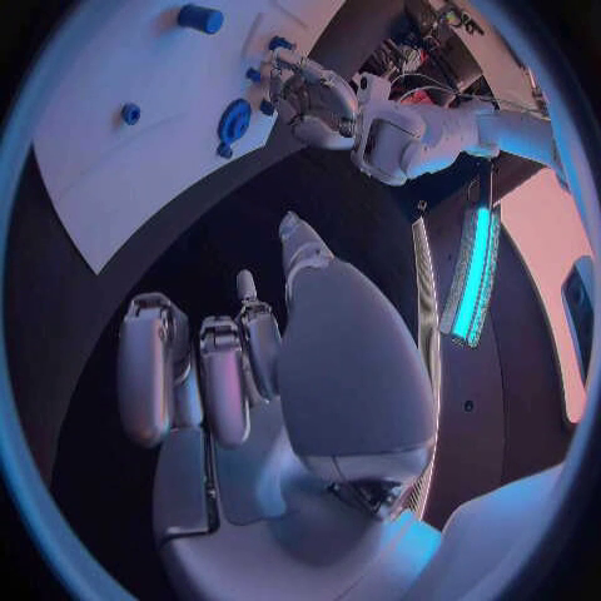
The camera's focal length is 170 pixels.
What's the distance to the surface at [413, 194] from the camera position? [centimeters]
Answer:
Its depth is about 207.9cm.
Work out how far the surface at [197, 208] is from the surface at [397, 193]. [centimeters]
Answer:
281.7cm or so.
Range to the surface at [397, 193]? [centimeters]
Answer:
Close to 213.9cm.
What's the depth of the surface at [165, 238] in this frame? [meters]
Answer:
Somewhere near 0.251m.
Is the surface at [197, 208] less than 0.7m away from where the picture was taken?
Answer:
Yes.
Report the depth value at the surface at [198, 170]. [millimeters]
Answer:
Somewhere near 213mm.
